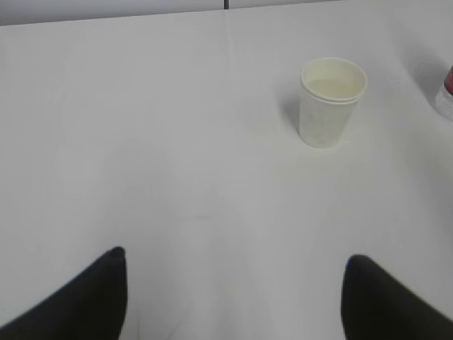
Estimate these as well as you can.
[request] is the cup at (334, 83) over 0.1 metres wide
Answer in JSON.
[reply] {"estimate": false}
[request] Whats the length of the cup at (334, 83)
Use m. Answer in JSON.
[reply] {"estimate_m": 0.102}
